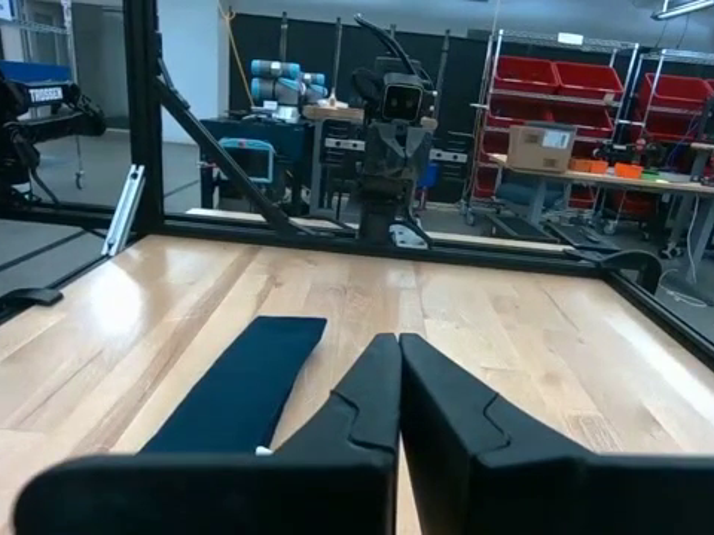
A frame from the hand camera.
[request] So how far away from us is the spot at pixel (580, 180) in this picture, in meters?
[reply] 2.662 m
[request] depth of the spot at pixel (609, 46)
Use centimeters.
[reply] 374.7 cm
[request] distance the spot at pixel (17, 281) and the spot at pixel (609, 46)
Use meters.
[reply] 4.288 m
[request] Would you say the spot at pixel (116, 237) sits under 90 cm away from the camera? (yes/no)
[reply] Yes
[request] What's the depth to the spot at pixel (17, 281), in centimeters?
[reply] 232.4 cm
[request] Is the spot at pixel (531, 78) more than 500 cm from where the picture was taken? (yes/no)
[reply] No
